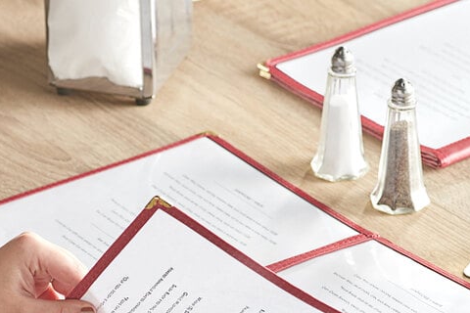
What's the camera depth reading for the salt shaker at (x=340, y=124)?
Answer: The salt shaker at (x=340, y=124) sits about 1.40 m away.
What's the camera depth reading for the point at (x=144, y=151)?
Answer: The point at (x=144, y=151) sits about 1.47 m away.
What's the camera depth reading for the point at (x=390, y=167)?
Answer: The point at (x=390, y=167) sits about 1.36 m away.
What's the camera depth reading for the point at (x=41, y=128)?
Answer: The point at (x=41, y=128) sits about 1.51 m away.
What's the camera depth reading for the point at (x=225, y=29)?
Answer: The point at (x=225, y=29) sits about 1.66 m away.
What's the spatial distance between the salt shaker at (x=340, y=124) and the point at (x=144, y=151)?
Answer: Somewhere around 0.15 m.
